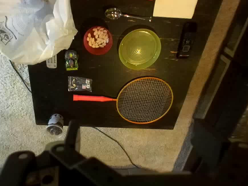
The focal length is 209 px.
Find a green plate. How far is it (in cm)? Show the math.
Position in the image: (139, 48)
Opposite edges: (118, 48), (160, 48)
Apparent span = 160 − 118 = 42 px
Physical span ≈ 18.9 cm
Depth = focal length × physical span / apparent span = 209 × 18.9 / 42 = 94.0 cm
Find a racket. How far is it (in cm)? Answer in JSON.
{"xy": [145, 100], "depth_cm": 109.1}
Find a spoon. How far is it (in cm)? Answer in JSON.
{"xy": [113, 13], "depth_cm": 84.0}
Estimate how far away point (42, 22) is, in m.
0.612
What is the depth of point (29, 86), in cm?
110.5
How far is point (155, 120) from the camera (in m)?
1.172
